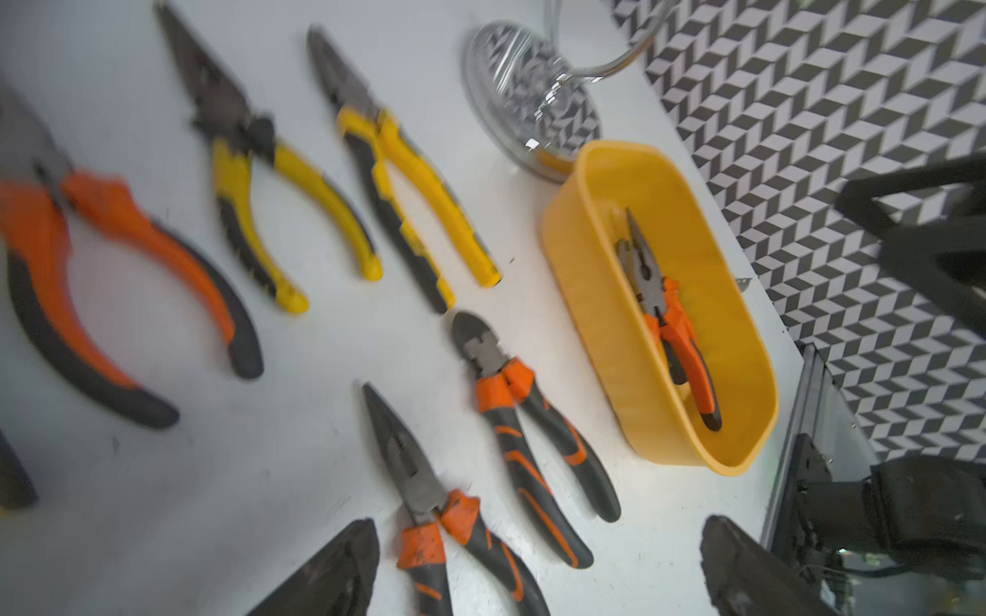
Query: In the approach direction, what's the distance between the fingertips and the orange-handled pliers @ (x=669, y=324) in mm?
Result: Roughly 207 mm ahead of the tips.
Query: Determine the lateral and vertical displacement of the end effector required to align it with the big yellow pliers @ (x=241, y=135) in the end effector's frame. Give it in mm.
Result: It needs 140 mm left and 91 mm up.
Query: Figure out whether the orange-handled pliers @ (x=669, y=324) lies left or right of the hand.
Result: I'm going with right.
Query: What's the camera's distance to the big yellow pliers @ (x=241, y=135) in mm?
Result: It's 171 mm away.
